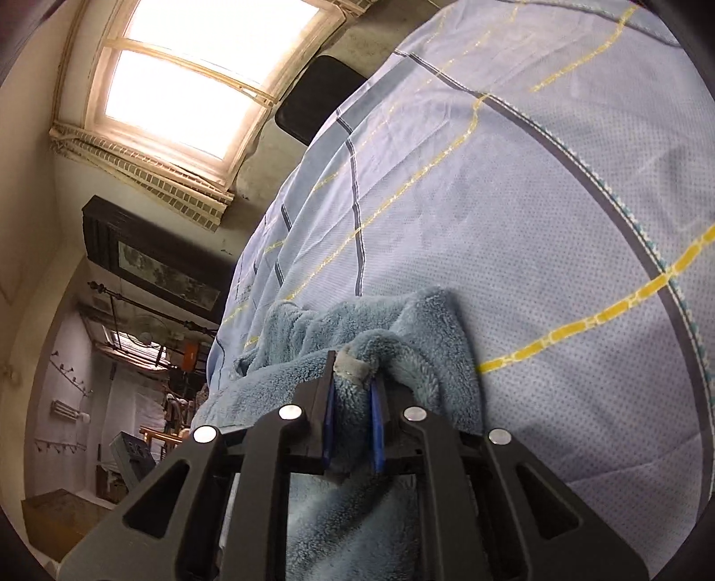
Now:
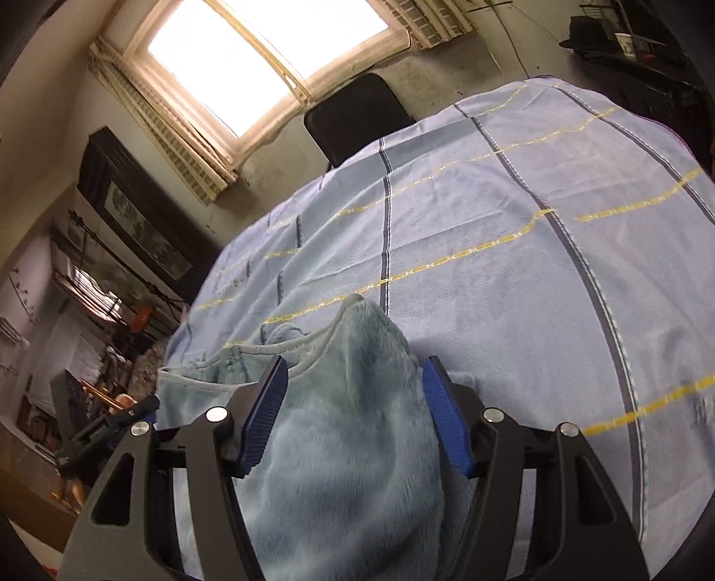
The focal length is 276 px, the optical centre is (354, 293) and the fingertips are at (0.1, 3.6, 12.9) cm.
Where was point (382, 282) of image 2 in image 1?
[356, 232]
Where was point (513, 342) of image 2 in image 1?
[484, 237]
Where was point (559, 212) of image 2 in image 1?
[502, 96]
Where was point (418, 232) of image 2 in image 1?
[379, 174]
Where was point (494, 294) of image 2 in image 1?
[455, 198]
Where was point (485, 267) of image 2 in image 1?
[441, 176]
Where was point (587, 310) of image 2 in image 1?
[559, 173]
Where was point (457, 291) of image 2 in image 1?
[420, 210]
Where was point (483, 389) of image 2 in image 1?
[457, 298]
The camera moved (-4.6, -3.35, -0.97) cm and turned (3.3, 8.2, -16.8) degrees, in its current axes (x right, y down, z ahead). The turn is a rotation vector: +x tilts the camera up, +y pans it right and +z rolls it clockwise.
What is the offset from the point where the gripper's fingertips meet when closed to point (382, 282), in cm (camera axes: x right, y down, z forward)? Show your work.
Same point in image 1: (356, 232)
Lens distortion: small
Corrected for the turn = (356, 232) rotated by (-3.3, -8.2, 16.8) degrees = (332, 245)
Shift in x = 332 - 382 = -50 px
Pixels from centre = 332 - 354 = -22 px
Depth = (focal length × move right - pixels from centre × move ahead) / shift = (276 × (-4.6) - (-22) × (-0.97)) / (-50) = (-1269.6 - 21.34) / (-50) = -1290.94 / (-50) = 25.8 cm
Right of the camera = (x - centre x) × depth / focal length = (382 - 354) × 25.8 / 276 = 2.6 cm
Down from the camera = (y - centre y) × depth / focal length = (282 - 293) × 25.8 / 276 = -1.0 cm
Offset = (right, down, depth) - fingertips = (2.6, -1.0, 25.8) - (0.1, 3.6, 12.9) = (2.5, -4.6, 12.9) cm
If I closed now, would that point be between the fingertips? no
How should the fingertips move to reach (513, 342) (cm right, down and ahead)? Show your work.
Same point in image 1: (484, 237)
Lens distortion: too large to triangulate
Estimated depth ≈ 14.8 cm
Right of the camera ≈ 9.8 cm
Down from the camera ≈ 3.1 cm
Offset = (right, down, depth) - fingertips = (9.8, 3.1, 14.8) - (0.1, 3.6, 12.9) = (9.7, -0.5, 1.9) cm
If I closed now, would that point be between the fingertips? no
